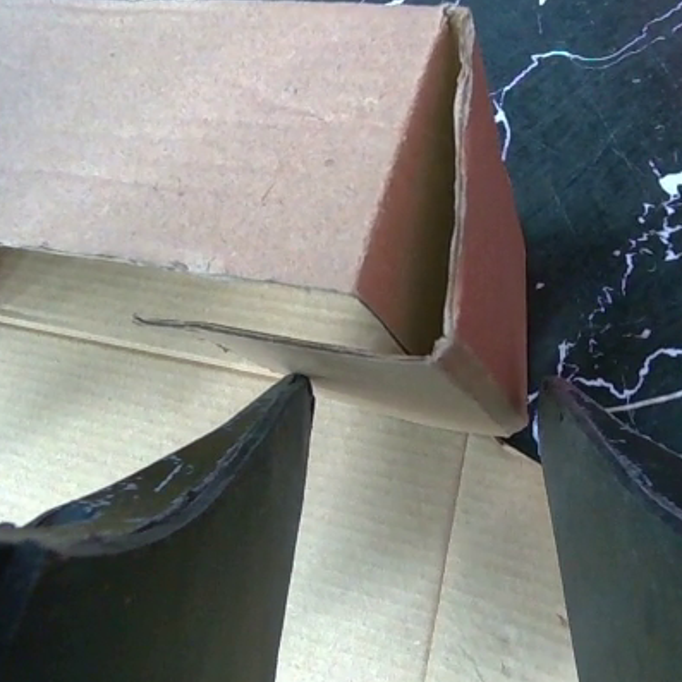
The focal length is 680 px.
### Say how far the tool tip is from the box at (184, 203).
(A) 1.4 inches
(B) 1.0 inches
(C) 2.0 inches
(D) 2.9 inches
(D) 2.9 inches

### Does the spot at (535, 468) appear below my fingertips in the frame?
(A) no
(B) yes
(B) yes

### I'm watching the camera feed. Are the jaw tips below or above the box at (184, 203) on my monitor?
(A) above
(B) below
(B) below

